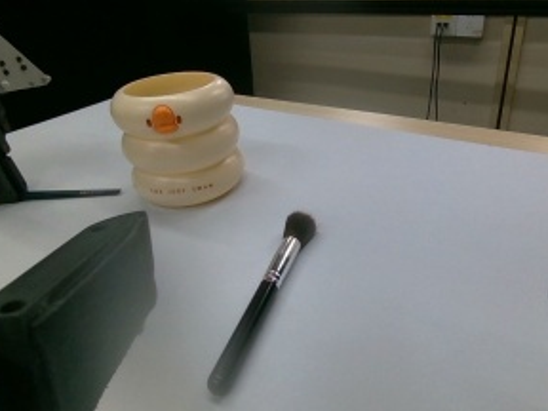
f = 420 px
Question: Point to the brush, then give the depth in mm.
Answer: (265, 292), 257 millimeters

Question: Let me know the depth of pixel (491, 141). Answer in mm.
Answer: 472 millimeters

